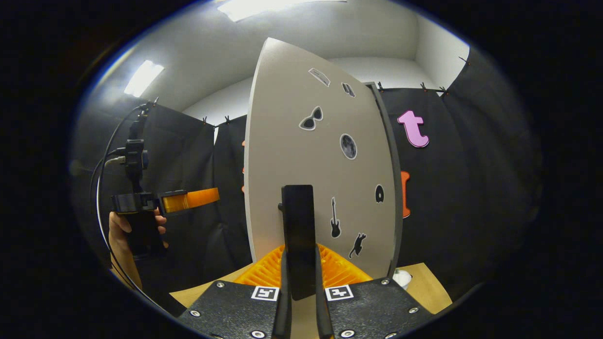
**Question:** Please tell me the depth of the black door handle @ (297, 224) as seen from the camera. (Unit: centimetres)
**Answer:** I'd say 13.3 centimetres.

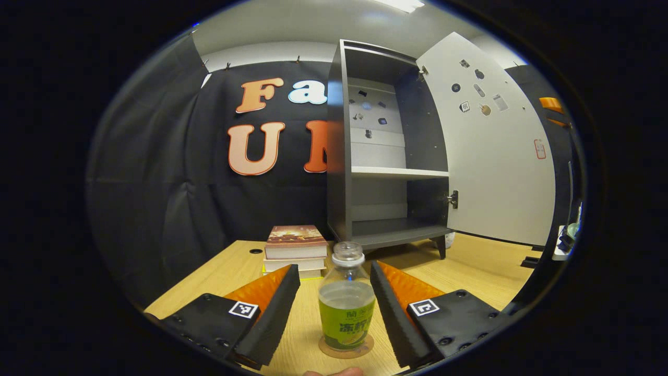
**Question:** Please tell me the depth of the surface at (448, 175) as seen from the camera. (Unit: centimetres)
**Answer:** I'd say 43.3 centimetres.

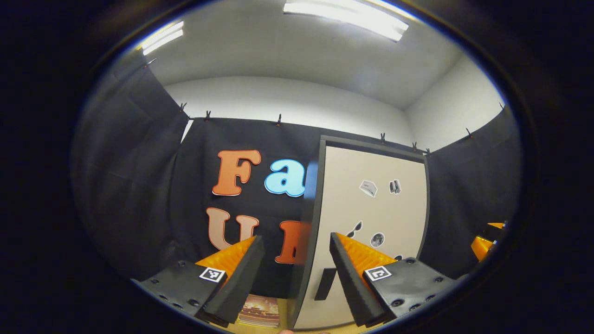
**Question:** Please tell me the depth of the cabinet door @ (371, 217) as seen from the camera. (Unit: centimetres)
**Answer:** I'd say 31.1 centimetres.

